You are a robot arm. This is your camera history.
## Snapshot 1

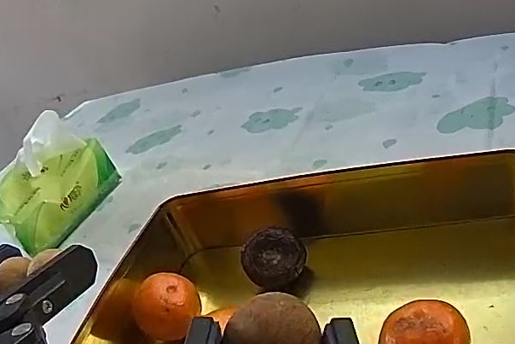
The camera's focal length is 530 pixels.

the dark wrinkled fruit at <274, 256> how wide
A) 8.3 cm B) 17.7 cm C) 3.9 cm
C
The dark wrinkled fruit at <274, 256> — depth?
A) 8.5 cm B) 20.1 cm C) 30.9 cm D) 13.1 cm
C
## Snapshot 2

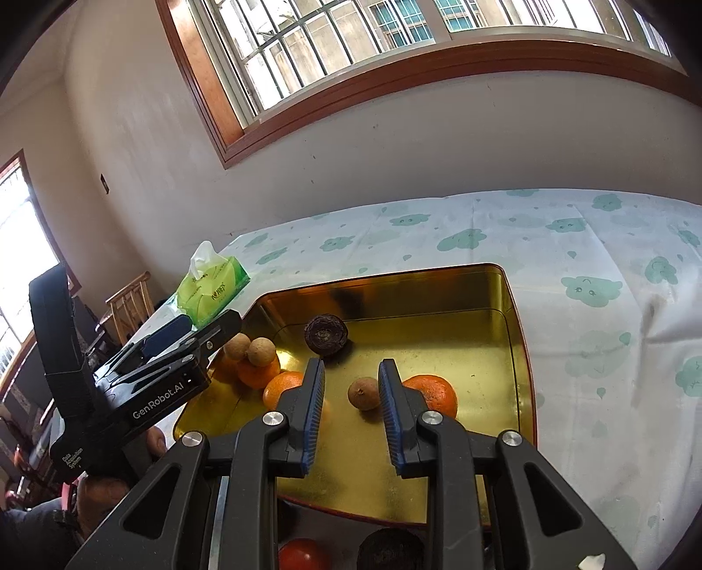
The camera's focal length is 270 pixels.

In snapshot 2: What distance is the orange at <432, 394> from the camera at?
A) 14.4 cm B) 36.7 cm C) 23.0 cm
A
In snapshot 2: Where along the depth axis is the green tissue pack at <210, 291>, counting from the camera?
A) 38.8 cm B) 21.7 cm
A
